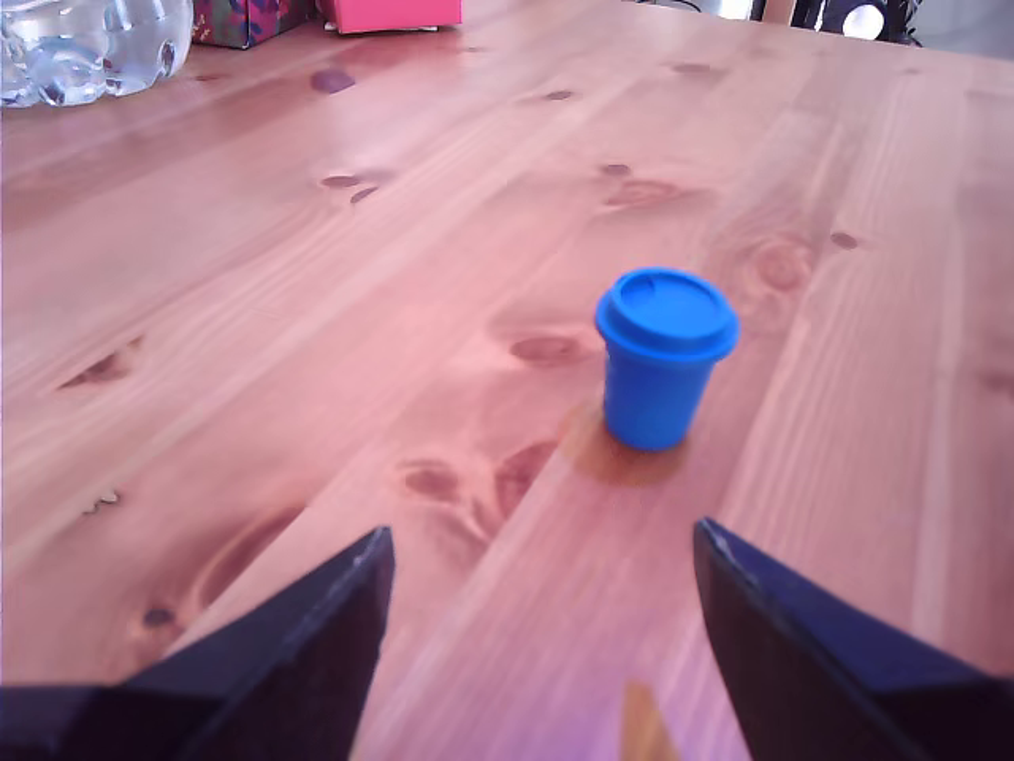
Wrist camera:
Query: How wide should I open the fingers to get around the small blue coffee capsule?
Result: 32 mm
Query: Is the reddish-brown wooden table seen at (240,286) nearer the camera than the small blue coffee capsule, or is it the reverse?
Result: The small blue coffee capsule
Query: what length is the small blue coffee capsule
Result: 48 mm
